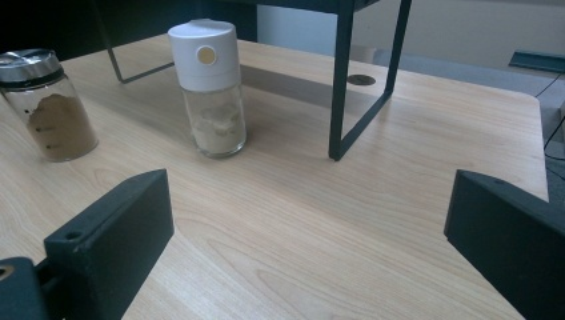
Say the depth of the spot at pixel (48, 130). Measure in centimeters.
37.4

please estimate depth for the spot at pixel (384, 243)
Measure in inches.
11.3

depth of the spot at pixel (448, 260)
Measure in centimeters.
27.0

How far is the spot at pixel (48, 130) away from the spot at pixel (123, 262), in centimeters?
41.1

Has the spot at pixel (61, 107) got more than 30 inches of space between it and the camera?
No

